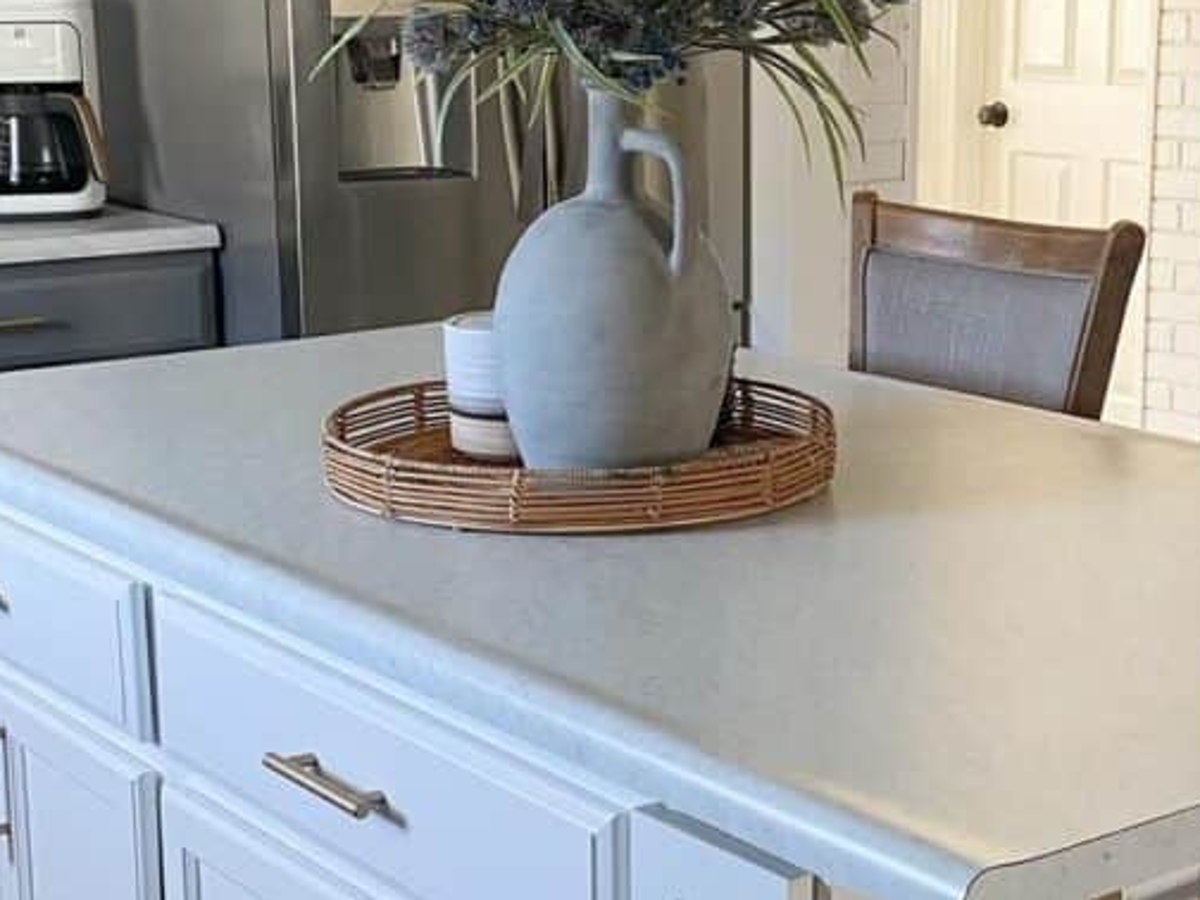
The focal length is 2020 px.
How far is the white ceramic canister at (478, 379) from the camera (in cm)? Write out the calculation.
Opposite edges: (460, 315), (486, 462)
Real size ~ 13.1 cm
Size in the image = sqrt((486 - 460)**2 + (462 - 315)**2) = 149 px
Depth = focal length * real size / size in the image = 2020 * 13.1 / 149 = 177.6 cm
